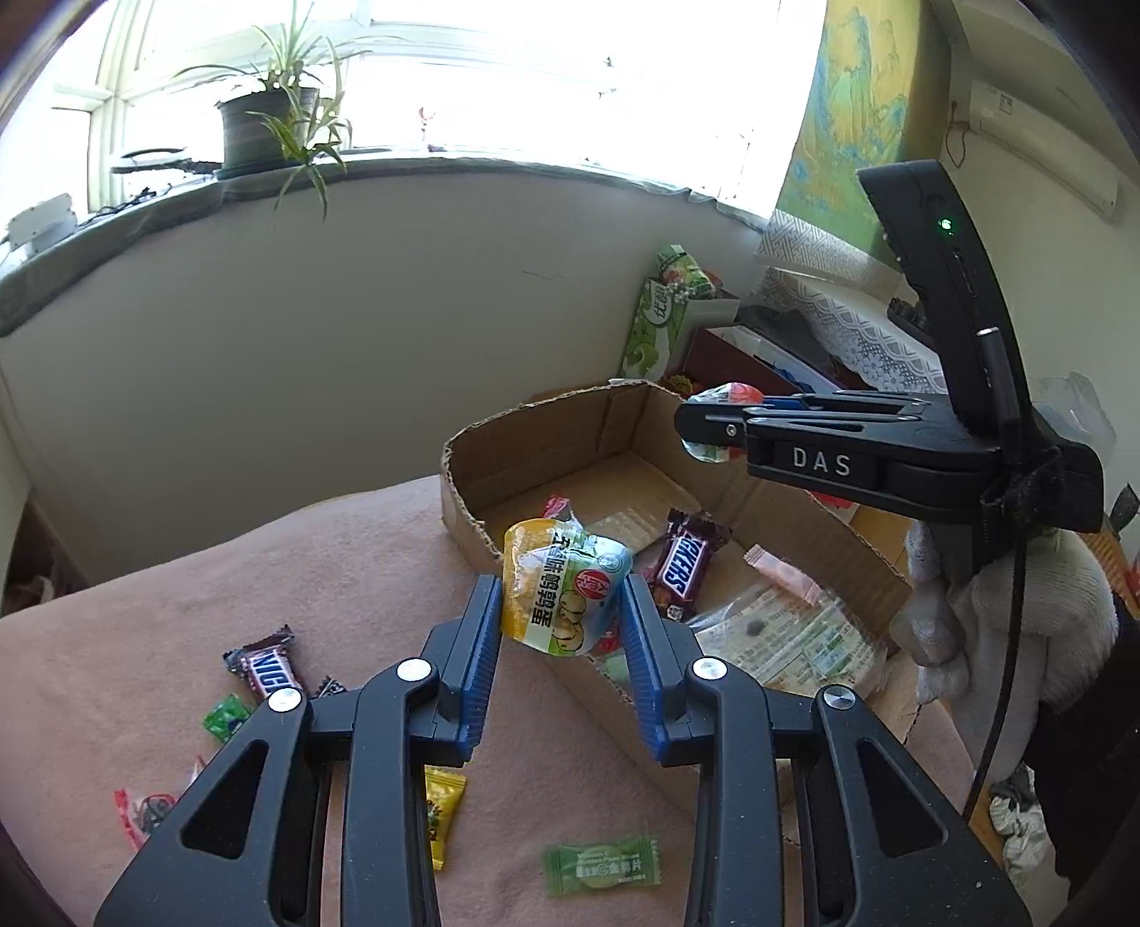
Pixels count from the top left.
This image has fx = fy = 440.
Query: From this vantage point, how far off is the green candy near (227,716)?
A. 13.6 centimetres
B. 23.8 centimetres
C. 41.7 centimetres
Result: A
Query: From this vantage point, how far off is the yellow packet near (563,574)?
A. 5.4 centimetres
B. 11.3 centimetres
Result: B
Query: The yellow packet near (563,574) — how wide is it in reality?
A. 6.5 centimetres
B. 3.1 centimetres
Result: B
